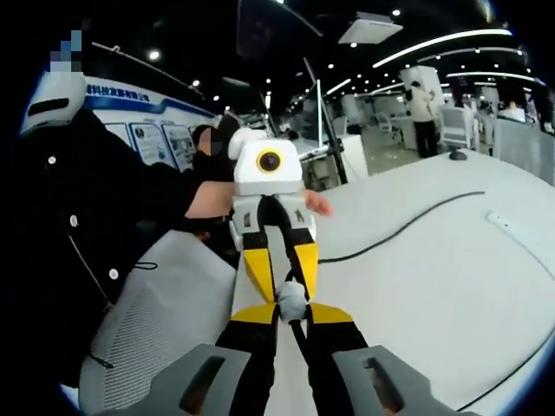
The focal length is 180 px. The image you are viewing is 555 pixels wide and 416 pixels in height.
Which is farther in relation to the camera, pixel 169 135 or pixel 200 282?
pixel 169 135

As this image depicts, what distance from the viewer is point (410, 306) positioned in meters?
0.186

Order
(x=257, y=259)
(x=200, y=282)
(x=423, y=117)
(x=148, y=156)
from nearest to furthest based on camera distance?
(x=257, y=259), (x=200, y=282), (x=148, y=156), (x=423, y=117)

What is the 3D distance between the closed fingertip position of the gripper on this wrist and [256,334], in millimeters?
58

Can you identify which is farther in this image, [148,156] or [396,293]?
[148,156]

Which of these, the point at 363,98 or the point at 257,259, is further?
the point at 363,98

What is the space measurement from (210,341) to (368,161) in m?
3.594

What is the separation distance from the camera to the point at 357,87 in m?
4.130

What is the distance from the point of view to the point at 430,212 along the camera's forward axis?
0.331m

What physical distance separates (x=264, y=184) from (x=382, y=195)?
1.402ft

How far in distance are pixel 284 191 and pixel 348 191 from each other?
43.8 cm

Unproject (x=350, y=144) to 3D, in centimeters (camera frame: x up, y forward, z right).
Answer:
(74.1, 173.0, 69.2)

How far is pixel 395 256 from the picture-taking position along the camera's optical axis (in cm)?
27.7

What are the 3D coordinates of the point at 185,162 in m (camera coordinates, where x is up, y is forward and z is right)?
(0.826, 2.492, -1.555)

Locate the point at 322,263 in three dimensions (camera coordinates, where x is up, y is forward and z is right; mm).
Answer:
(-92, 334, 71)

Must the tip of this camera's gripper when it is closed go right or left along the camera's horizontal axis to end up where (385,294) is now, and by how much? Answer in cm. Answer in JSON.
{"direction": "right", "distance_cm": 14.5}

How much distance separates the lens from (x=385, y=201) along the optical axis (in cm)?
44.7

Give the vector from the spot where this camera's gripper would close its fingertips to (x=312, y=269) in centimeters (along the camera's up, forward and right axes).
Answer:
(1.7, 2.0, 1.9)

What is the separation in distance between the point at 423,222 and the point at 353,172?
5.350 ft

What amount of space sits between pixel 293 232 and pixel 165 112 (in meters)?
3.091

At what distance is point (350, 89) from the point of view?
4241 millimetres

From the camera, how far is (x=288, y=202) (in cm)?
19.4

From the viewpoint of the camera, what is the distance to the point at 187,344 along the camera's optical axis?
20.0 centimetres

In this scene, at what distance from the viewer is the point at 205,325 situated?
24.9cm

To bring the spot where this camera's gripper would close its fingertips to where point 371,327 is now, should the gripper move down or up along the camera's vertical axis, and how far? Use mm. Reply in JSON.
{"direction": "down", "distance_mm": 84}

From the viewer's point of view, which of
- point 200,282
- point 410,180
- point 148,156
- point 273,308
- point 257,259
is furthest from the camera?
point 148,156

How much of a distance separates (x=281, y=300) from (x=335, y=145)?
0.699m
